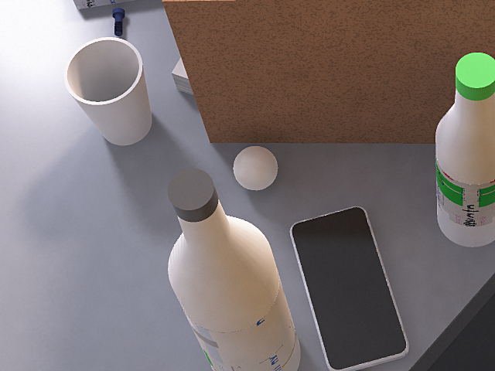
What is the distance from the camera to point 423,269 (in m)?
1.062

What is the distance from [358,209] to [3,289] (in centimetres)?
32.5

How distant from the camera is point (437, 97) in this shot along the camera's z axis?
1049 mm

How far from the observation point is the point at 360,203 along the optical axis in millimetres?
1100

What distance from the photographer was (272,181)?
1.104 m

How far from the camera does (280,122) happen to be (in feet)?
3.635

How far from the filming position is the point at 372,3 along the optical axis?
3.081 feet

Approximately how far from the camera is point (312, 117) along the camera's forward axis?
1.095m

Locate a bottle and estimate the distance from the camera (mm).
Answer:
(228, 283), 850 mm

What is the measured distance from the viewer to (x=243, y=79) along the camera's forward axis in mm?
1049

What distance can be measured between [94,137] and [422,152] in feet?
1.010

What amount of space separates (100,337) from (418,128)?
13.11 inches

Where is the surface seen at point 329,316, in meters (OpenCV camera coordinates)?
(0.069, 0.110, 1.045)

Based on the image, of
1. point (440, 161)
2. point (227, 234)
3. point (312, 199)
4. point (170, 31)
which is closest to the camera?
point (227, 234)

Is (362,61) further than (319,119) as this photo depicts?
No

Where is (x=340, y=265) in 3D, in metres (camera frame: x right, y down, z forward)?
(0.080, 0.069, 1.065)

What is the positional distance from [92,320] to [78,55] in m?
0.237

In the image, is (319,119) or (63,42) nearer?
(319,119)
